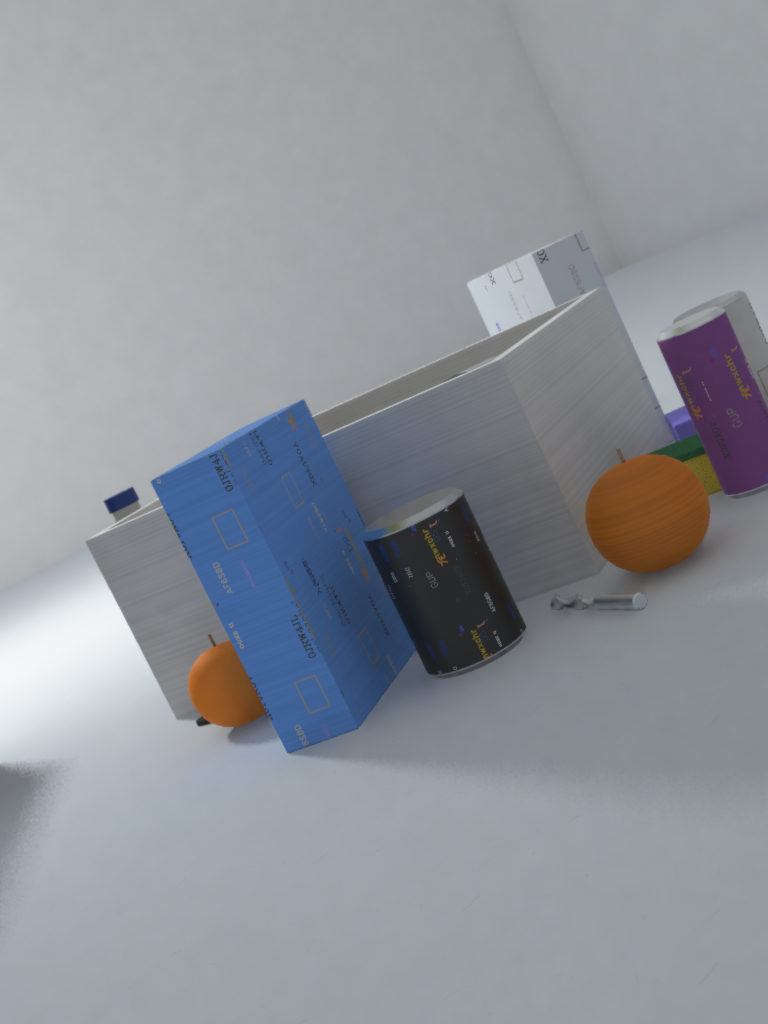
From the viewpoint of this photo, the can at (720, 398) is 1022 mm away.
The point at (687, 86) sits 4086 mm from the camera.
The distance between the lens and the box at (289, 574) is 922 mm.
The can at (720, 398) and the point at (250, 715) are 414 mm apart.
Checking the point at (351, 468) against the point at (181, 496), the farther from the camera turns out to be the point at (351, 468).
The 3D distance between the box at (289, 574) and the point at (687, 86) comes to 3530 mm.
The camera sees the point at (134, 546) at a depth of 1169 mm.
